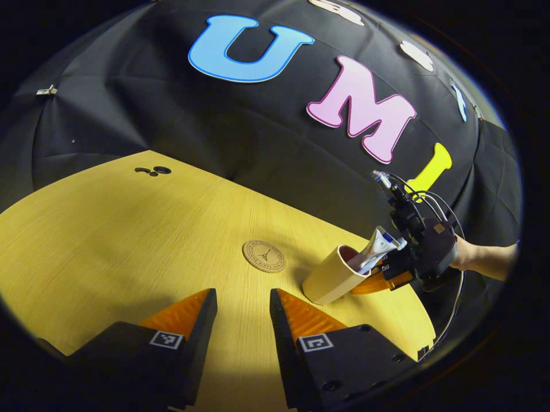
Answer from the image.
### How much farther from the camera is the coaster near column 263, row 256 than the surface at column 178, row 337 in m? Leave out the unit.
0.27

### farther from camera: the surface at column 199, row 85 than the surface at column 240, row 347? True or false?
True

### Tell me how far it is between the coaster near column 263, row 256 and the surface at column 150, row 301. I need it in m. Leave out the unit.
0.22

### The surface at column 150, row 301 vs the surface at column 297, row 107: is the first one nearer the camera? True or false?
True

### How far would I have to move to get from the surface at column 178, row 337 to the surface at column 297, row 107 in a straight line in m? Leave out the unit.
0.56

### Is the surface at column 354, row 280 nearer than 0.3 m to the camera or not? True or false?
True

